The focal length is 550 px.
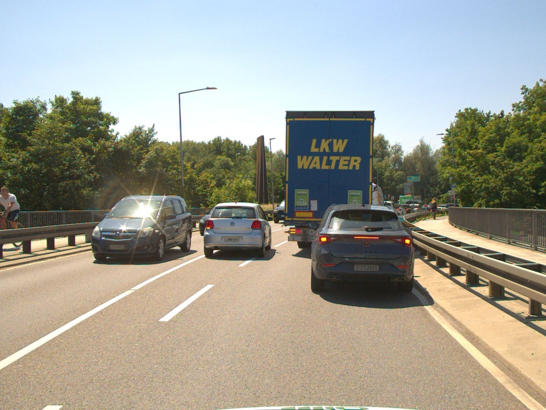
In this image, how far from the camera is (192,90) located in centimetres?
3711

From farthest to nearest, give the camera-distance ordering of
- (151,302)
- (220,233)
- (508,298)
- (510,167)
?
1. (510,167)
2. (220,233)
3. (151,302)
4. (508,298)

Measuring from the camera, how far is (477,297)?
7.97m

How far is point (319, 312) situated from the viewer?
757 cm

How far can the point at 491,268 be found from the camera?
23.9 ft

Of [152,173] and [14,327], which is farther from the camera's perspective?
[152,173]

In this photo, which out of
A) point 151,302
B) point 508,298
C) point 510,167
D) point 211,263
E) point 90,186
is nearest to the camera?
point 508,298

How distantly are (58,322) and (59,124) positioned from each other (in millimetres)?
29970

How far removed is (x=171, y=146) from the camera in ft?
136

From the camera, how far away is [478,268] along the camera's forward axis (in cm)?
783

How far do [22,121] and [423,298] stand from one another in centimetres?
3498

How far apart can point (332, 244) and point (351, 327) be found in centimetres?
211

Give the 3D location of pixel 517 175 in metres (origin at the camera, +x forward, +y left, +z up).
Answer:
(48.03, -21.72, 2.51)

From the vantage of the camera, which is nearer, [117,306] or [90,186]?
[117,306]

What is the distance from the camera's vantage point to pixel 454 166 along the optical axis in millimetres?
62578

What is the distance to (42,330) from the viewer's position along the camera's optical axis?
658 centimetres

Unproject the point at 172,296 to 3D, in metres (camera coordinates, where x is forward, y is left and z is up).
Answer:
(8.82, 1.59, -1.38)

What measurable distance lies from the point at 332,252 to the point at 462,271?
11.0 feet

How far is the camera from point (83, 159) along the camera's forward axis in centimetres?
3604

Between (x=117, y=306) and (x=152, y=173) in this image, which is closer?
(x=117, y=306)

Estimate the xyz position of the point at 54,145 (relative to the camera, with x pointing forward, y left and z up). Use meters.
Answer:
(34.29, 13.39, 3.46)

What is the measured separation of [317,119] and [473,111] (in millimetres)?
60221

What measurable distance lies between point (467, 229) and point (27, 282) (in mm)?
18194
